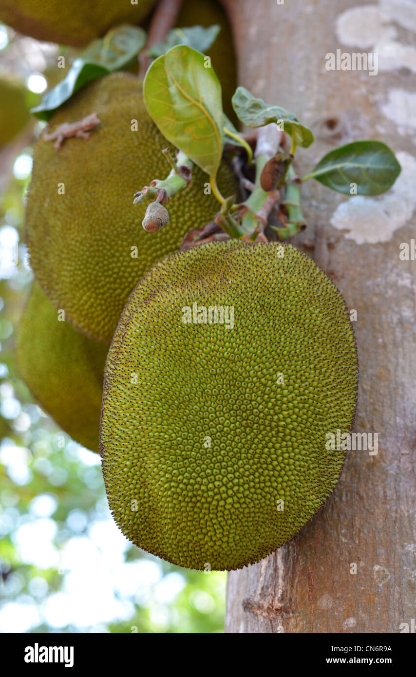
The green leaf located at (x=187, y=105): how wide?
A. 23 centimeters
B. 13 centimeters
C. 41 centimeters
D. 8 centimeters
D
Sanity check: how long is the green leaf located at (x=187, y=105) really?
A. 14 centimeters
B. 10 centimeters
C. 21 centimeters
A
The ripening jackfruit located at (x=225, y=403) less wide than 10 centimeters?
A. No
B. Yes
A
Tell me the width of the thick stem located at (x=259, y=194) in the real world.
A. 5 centimeters
B. 3 centimeters
B
Report the point-to-point distance between the thick stem located at (x=259, y=194) and the green leaf located at (x=187, y=105).
A. 25 centimeters
B. 12 centimeters
B
What is the depth value of the thick stem located at (x=259, y=194)?
A. 103 centimeters
B. 199 centimeters
A
